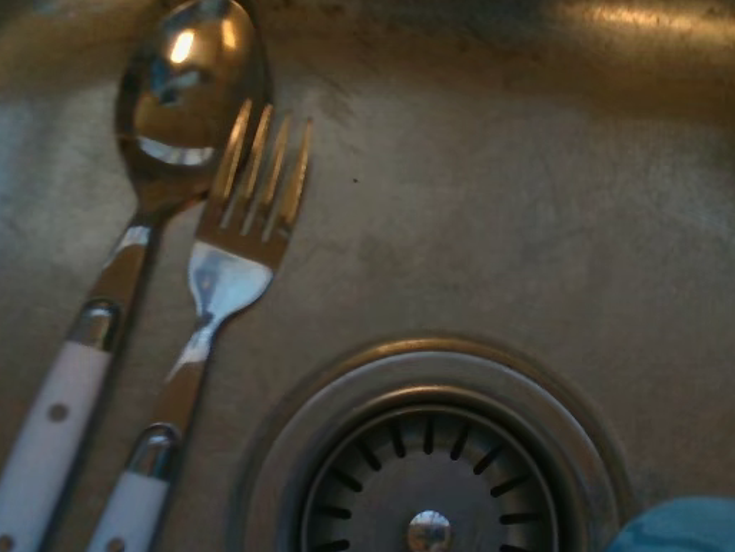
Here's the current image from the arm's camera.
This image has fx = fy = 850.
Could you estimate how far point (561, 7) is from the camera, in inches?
~11.6 in
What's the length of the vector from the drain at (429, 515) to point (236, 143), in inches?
~5.3 in
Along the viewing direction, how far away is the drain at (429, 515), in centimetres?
~26.6 cm
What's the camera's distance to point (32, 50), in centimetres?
~29.7 cm
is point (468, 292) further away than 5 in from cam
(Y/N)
Y
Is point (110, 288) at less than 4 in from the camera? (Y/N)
N
